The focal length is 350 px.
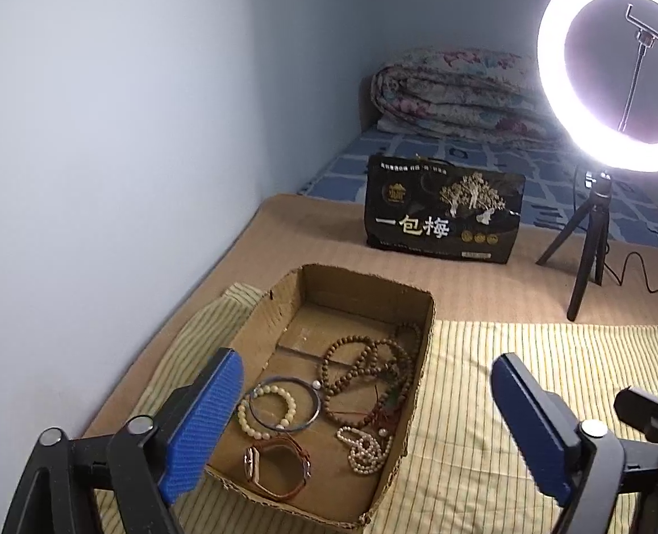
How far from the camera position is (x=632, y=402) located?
0.322 feet

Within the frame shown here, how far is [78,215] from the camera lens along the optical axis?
0.301 meters

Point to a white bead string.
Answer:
[365,450]

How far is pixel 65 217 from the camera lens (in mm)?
285

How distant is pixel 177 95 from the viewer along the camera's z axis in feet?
1.293

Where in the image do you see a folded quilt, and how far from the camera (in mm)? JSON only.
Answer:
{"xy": [453, 89], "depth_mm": 984}

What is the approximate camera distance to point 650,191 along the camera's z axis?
0.773 meters

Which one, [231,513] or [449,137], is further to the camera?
[449,137]

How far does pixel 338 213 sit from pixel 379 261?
6.22 inches

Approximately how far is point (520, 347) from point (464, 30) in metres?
1.332

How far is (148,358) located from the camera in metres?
0.384

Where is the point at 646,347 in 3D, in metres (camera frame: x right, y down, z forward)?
(0.431, 0.116, 0.321)

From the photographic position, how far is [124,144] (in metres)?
0.338

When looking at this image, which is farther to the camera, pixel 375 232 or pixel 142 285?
pixel 375 232

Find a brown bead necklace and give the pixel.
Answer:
(362, 373)

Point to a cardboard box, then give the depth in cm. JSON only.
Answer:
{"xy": [362, 294], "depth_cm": 40.5}

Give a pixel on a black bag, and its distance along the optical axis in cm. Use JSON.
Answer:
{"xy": [445, 226], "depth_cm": 49.7}

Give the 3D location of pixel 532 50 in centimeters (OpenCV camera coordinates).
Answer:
(81.4, -89.7, 105.0)

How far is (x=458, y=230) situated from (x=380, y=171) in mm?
145

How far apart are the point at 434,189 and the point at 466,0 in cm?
117.6

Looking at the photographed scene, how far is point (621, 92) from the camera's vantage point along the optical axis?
26.2 centimetres

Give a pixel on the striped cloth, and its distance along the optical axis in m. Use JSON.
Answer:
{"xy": [466, 432], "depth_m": 0.292}

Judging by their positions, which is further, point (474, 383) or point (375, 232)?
point (375, 232)
